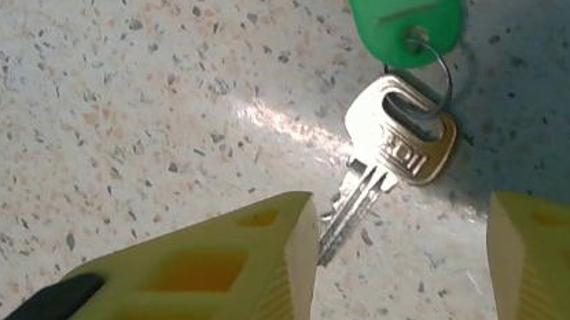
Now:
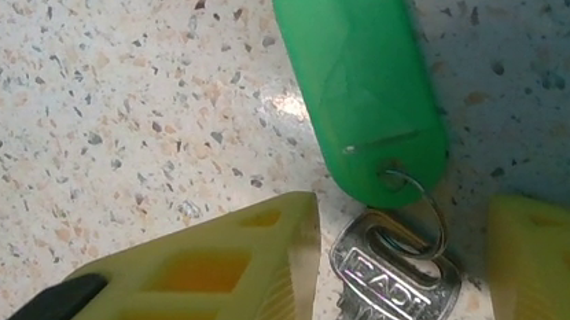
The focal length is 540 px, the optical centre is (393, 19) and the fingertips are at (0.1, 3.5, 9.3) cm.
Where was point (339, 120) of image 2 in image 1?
out of view
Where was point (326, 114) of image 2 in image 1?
out of view
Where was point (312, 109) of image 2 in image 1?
out of view
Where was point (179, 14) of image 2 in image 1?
out of view
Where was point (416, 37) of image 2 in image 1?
out of view
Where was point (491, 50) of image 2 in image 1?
out of view
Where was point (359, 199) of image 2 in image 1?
[380, 61]
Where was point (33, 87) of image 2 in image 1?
out of view
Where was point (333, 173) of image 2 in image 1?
[359, 39]
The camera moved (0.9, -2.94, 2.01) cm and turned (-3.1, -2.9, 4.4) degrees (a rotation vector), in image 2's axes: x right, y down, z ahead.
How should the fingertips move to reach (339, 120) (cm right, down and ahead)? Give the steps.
In image 1: out of view, so can't triangulate
Depth by eye ≈ 9.2 cm
Right of the camera = (x − centre x) × depth / focal length = (339 − 393) × 9.2 / 540 = -0.9 cm
Down from the camera = (y − centre y) × depth / focal length = (120 − 19) × 9.2 / 540 = 1.7 cm
Offset = (right, down, depth) − fingertips = (-0.9, 1.7, 9.2) − (0.1, 3.5, 9.3) = (-1.0, -1.8, -0.1) cm
Would closing now pinch that exact spot? maybe
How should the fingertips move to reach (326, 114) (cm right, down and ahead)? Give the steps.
In image 1: out of view, so can't triangulate
Depth by eye ≈ 9.2 cm
Right of the camera = (x − centre x) × depth / focal length = (326 − 393) × 9.2 / 540 = -1.1 cm
Down from the camera = (y − centre y) × depth / focal length = (114 − 19) × 9.2 / 540 = 1.6 cm
Offset = (right, down, depth) − fingertips = (-1.1, 1.6, 9.2) − (0.1, 3.5, 9.3) = (-1.2, -1.9, -0.1) cm
Would closing now pinch that exact spot? maybe
